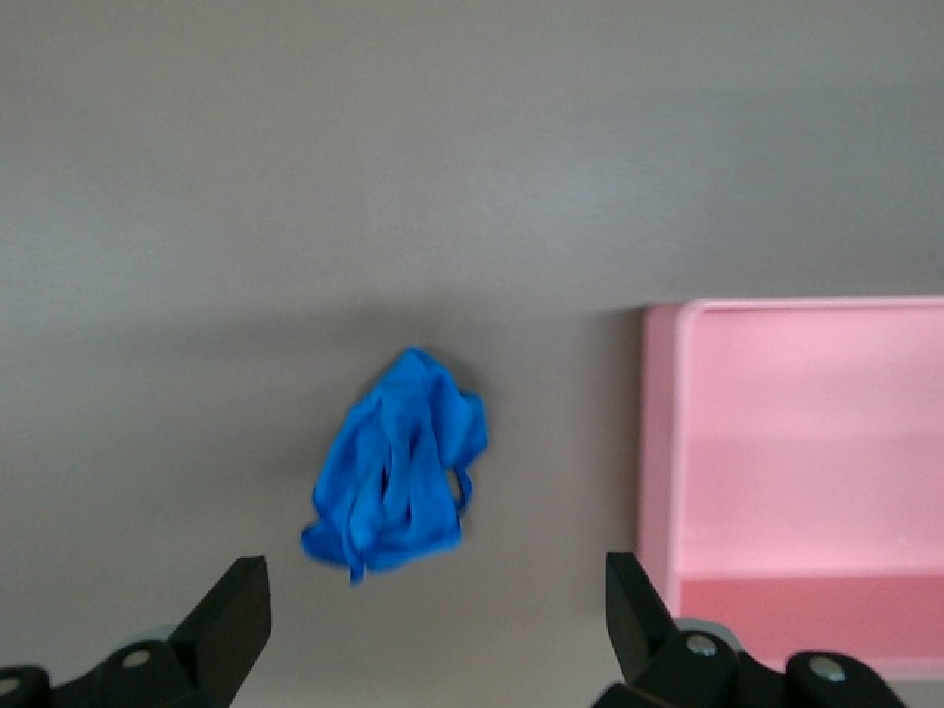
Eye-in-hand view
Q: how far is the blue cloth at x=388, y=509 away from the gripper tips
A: 22.8 cm
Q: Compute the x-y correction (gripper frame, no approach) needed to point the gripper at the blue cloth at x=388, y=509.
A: 4.6 cm to the left and 6.8 cm down
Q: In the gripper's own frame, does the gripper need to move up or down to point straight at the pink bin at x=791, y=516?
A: down
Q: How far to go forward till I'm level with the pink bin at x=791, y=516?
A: 25.0 cm
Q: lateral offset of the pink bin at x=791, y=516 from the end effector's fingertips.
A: 25.0 cm to the right
